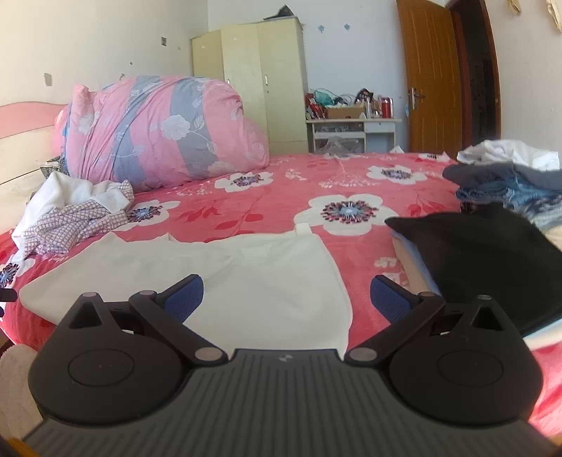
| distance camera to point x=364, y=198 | 67 cm |
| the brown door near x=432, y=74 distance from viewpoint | 191 cm |
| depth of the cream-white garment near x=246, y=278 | 35 cm |
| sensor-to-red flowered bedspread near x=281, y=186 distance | 85 cm |
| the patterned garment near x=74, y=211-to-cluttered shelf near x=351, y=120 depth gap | 154 cm |
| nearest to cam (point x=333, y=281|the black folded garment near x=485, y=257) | the black folded garment near x=485, y=257 |
